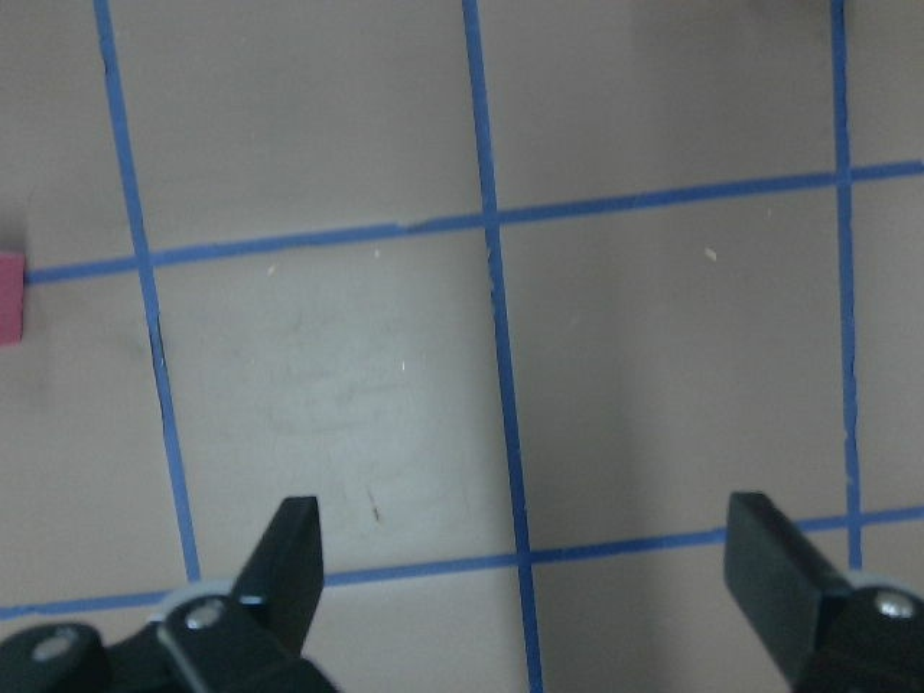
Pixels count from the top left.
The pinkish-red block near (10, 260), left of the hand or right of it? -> left
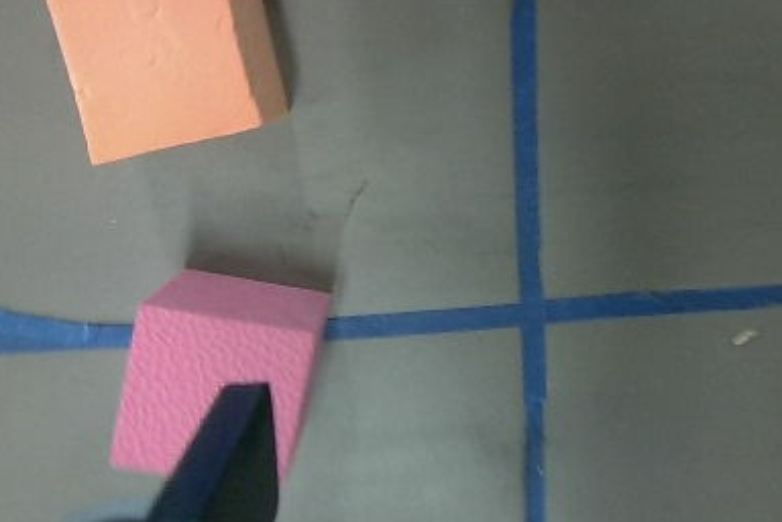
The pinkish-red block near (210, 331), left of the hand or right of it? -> left
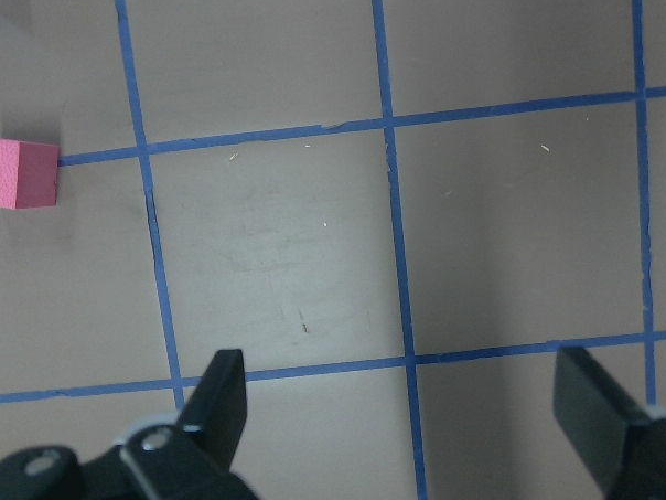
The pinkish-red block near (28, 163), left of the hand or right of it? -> left
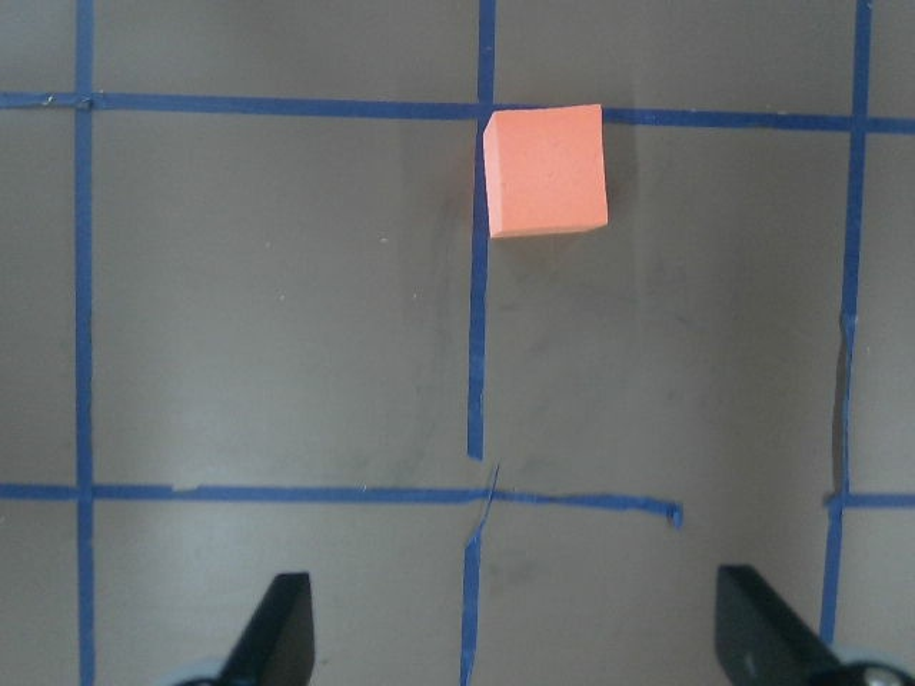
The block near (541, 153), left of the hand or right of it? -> right
